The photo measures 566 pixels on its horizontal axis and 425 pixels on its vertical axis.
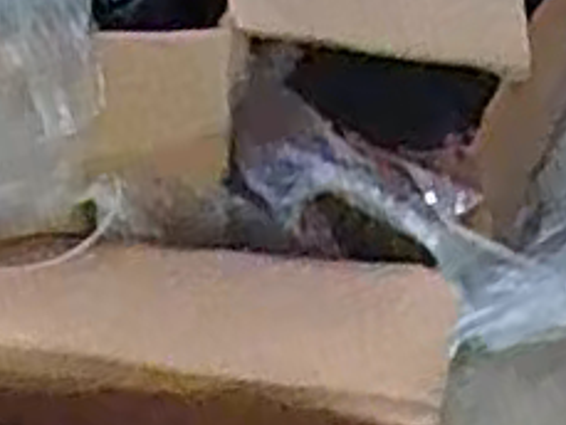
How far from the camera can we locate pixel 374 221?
0.648 m

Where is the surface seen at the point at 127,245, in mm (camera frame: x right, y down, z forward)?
(-72, 15, 657)

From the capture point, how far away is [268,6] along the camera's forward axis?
0.665 m

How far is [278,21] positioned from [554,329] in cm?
19.8

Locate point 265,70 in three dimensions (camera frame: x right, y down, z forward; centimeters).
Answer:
(-0.8, -6.5, 65.9)

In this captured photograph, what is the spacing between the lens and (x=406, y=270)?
63.1 cm

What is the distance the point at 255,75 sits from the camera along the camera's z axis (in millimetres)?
656

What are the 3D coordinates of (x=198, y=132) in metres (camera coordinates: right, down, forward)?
(-0.038, -0.036, 0.648)

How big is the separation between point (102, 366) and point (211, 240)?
0.427 feet

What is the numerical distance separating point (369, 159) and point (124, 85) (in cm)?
11.5

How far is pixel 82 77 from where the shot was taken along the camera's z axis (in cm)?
63.1

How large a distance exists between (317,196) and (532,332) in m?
0.129

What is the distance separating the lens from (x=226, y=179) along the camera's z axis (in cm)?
65.5

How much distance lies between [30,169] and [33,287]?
56mm

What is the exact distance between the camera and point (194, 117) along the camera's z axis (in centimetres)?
64.5

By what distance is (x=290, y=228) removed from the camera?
65.1 centimetres

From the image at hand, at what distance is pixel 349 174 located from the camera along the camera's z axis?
2.134ft
